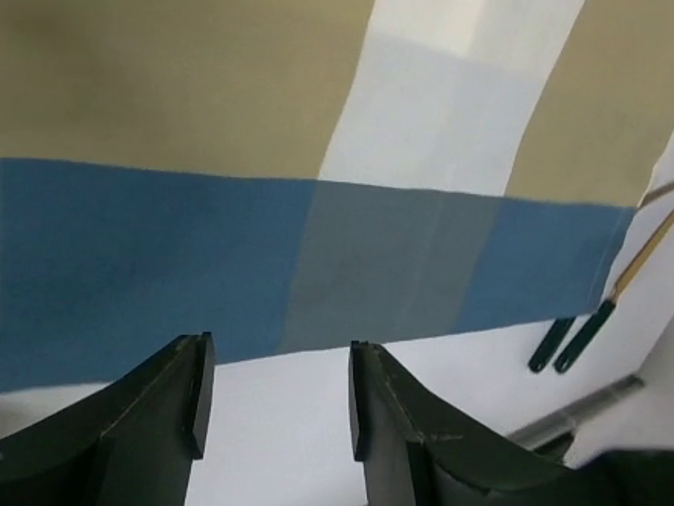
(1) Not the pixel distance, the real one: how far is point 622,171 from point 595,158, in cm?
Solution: Around 5.0cm.
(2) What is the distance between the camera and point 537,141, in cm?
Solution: Roughly 34.0cm.
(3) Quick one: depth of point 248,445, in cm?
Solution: It's about 32.5cm away.
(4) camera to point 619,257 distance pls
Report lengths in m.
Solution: I'd say 0.528m.
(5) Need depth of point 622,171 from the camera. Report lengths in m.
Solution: Maybe 0.430m.
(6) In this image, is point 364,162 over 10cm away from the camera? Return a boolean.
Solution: True
